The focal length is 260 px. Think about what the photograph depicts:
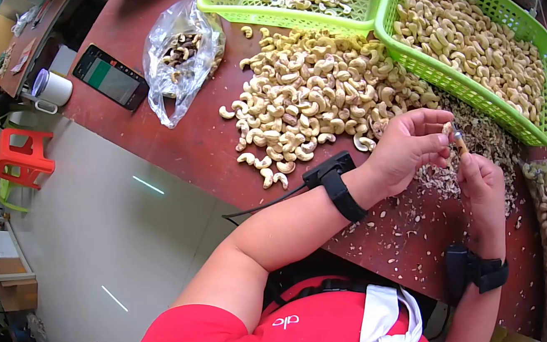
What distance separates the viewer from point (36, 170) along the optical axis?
115.7 cm

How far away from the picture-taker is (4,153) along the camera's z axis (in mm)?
909

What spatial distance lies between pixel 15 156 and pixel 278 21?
5.660ft

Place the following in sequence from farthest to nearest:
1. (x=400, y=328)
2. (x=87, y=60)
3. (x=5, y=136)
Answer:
1. (x=5, y=136)
2. (x=87, y=60)
3. (x=400, y=328)

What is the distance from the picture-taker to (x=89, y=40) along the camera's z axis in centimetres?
59.6

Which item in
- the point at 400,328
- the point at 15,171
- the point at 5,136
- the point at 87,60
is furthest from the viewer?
the point at 15,171

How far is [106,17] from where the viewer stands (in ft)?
2.00

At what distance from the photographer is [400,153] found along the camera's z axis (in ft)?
0.78

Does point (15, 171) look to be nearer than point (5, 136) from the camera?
No

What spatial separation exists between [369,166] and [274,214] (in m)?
0.12

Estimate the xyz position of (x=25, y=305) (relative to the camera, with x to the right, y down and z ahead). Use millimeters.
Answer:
(-1785, 993, 990)

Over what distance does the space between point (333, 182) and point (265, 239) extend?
104 mm

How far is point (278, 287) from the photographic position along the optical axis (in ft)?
1.38

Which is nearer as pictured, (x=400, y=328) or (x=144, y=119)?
(x=400, y=328)

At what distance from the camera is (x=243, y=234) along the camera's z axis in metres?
0.31

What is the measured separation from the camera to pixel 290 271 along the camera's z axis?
17.08 inches

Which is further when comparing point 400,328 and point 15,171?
point 15,171

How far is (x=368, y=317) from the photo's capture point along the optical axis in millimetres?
222

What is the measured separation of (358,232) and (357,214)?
0.07 metres

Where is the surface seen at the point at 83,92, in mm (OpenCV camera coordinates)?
(-524, -234, 548)

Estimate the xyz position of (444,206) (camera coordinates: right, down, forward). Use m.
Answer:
(0.247, 0.045, 0.303)

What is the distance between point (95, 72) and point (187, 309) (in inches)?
17.99

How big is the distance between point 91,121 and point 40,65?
1.51 m
